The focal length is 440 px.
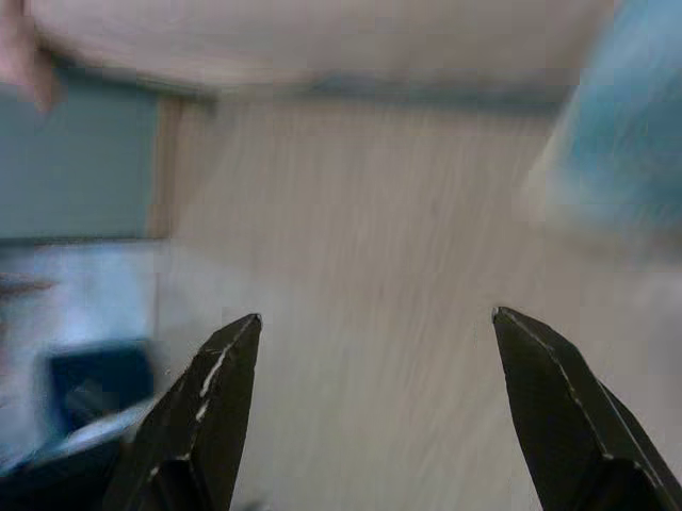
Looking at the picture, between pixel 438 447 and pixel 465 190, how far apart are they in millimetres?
401

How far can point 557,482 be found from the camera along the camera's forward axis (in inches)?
3.12

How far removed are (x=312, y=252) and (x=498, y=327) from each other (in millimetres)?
792

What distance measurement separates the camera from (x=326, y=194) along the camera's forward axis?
0.869m

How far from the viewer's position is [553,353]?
0.085 m

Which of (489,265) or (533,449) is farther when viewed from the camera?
(489,265)

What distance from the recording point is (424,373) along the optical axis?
71.3cm

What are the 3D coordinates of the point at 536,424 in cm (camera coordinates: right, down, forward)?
(3.9, 3.4, 8.9)

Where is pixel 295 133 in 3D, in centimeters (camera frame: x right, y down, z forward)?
(-10.6, -25.4, 91.6)

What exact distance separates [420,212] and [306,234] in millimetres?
277

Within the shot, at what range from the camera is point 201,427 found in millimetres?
72

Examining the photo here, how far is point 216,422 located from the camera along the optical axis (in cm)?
7.9

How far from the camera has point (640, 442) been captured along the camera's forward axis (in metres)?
0.069

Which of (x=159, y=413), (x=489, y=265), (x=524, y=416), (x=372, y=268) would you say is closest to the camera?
(x=159, y=413)

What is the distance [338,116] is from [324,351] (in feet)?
1.514

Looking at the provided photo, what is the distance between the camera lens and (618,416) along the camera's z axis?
7.3 cm

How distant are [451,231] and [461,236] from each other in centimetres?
2.1

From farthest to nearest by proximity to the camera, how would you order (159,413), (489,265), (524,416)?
(489,265), (524,416), (159,413)

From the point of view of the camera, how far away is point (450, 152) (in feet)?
2.236

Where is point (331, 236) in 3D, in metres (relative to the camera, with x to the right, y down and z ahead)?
(-0.028, -0.036, 0.862)

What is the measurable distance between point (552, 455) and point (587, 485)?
11 mm

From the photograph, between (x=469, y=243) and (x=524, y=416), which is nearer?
(x=524, y=416)

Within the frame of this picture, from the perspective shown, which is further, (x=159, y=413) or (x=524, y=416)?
(x=524, y=416)
